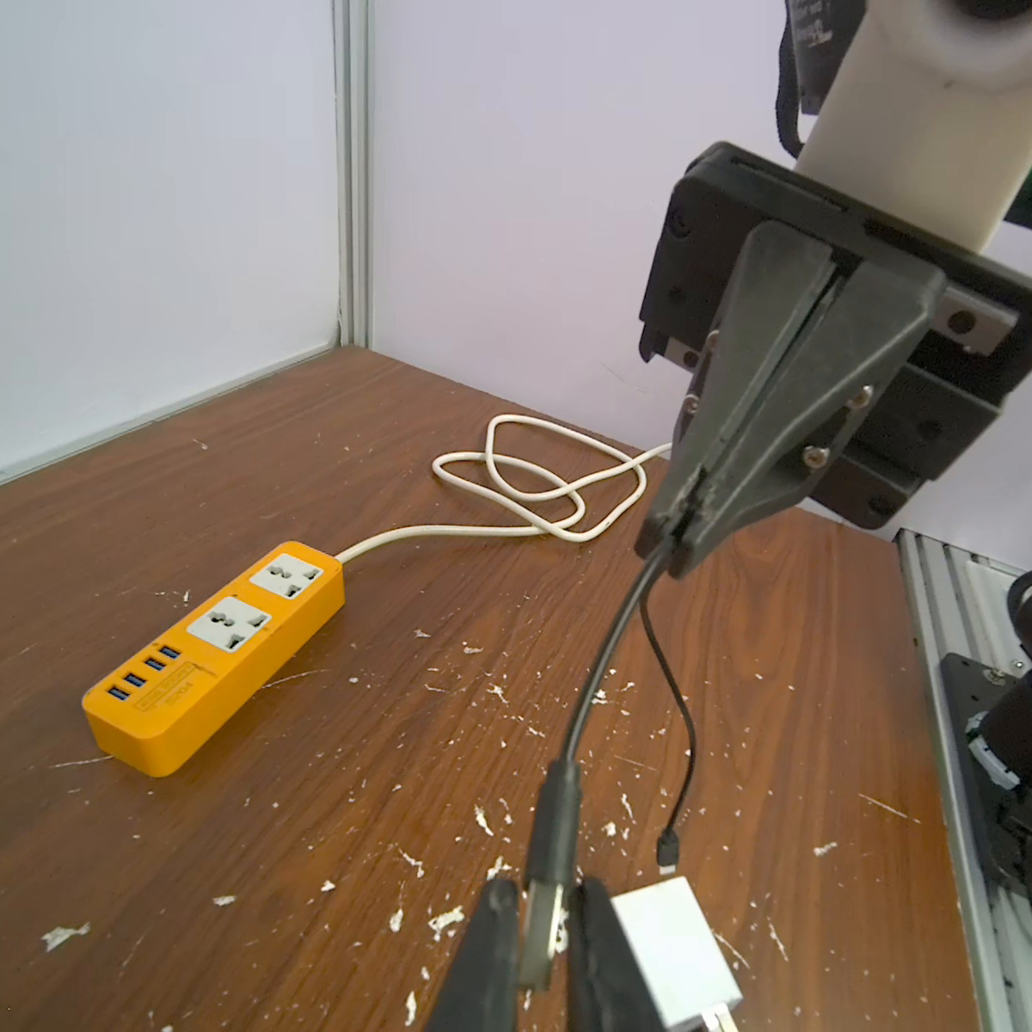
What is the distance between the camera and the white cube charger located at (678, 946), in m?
0.258 m
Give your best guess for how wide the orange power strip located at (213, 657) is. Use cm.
5.7 cm
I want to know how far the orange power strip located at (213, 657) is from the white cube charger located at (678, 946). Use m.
0.275 m
